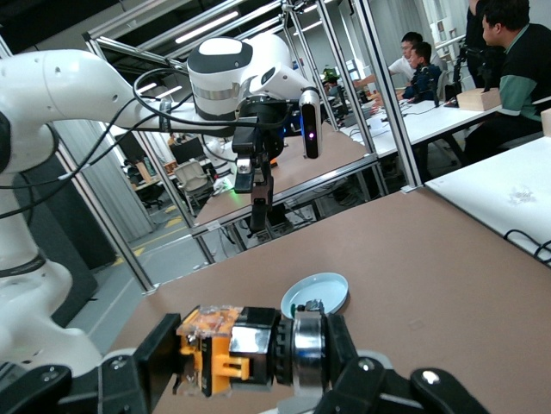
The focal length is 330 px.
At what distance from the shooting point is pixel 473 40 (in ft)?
6.17

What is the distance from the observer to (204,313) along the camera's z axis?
6.14 inches

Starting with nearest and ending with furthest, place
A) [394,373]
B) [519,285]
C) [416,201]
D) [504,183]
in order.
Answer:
[394,373]
[519,285]
[504,183]
[416,201]

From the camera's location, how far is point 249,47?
1.667ft

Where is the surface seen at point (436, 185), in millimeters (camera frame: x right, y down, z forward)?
(564, -79, 1173)

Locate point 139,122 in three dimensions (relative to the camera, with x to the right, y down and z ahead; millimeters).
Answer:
(-239, -147, 571)

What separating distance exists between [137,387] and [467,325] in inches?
26.18

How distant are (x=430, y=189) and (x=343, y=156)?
34.41 inches

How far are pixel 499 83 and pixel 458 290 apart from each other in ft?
5.09

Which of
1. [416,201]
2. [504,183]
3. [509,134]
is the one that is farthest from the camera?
[509,134]

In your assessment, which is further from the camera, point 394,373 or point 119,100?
point 119,100

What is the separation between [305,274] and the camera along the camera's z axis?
1.01 meters

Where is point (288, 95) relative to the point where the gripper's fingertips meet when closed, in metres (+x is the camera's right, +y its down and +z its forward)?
(0.026, -0.214, 0.292)

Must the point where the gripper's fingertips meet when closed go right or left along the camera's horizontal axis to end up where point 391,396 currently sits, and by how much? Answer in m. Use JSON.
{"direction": "right", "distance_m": 0.046}

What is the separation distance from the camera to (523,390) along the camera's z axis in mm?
476

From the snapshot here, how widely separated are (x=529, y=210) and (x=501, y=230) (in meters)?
0.11

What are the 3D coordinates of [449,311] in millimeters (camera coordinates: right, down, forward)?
(342, 205, 657)

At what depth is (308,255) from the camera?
1115 millimetres

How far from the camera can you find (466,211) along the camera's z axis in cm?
95.3

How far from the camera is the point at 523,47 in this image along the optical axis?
1.63 m

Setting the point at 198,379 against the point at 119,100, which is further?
the point at 119,100

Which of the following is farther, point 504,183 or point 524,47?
point 524,47

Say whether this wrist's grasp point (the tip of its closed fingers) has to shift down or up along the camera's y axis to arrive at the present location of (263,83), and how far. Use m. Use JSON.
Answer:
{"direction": "up", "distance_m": 0.232}

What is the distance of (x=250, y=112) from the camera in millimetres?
457

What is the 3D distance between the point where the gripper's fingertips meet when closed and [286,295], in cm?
77.4

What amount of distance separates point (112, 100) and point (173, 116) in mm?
98

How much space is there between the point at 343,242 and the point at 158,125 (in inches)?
28.09
